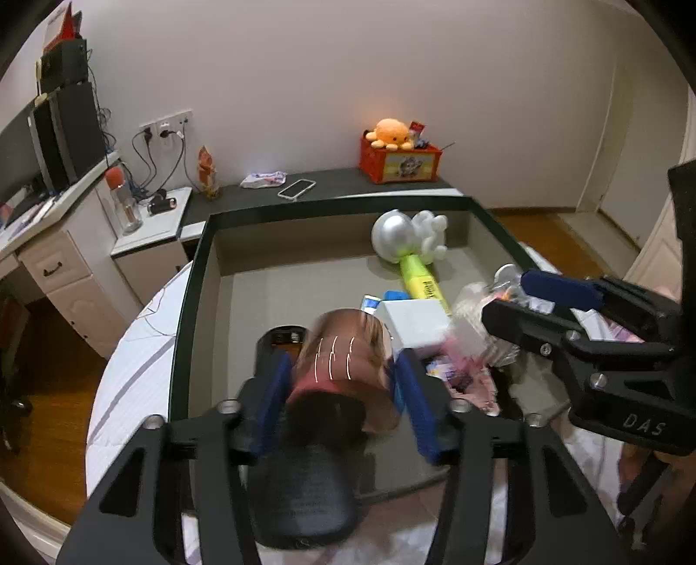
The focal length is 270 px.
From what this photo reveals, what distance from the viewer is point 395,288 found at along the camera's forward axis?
0.234 meters

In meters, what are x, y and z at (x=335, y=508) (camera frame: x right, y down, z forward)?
(-0.002, 0.080, 0.072)

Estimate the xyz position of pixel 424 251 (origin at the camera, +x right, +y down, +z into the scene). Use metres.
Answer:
(0.074, -0.031, 0.230)

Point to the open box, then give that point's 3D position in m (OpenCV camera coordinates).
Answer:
[198,278], at (-0.105, -0.006, 0.178)

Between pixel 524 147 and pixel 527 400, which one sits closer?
pixel 527 400

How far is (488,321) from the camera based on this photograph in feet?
0.372

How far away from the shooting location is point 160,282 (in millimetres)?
859

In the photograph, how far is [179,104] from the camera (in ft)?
2.397

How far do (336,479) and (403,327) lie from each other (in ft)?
0.320

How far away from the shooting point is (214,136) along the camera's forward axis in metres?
0.888

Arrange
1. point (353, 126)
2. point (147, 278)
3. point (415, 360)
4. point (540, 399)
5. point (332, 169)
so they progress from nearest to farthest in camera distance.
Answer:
point (415, 360)
point (540, 399)
point (147, 278)
point (353, 126)
point (332, 169)

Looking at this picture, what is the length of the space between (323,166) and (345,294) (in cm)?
109.0

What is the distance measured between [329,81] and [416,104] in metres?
0.443

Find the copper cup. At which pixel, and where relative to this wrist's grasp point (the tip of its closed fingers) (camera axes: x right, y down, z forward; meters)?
[343, 356], offset (0.001, -0.012, -0.045)

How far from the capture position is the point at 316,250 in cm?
25.2

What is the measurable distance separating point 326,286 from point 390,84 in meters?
1.167

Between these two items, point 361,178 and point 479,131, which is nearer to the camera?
point 361,178

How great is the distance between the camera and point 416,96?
100.3 centimetres

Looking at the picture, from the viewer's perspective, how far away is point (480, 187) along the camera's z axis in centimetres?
151.7
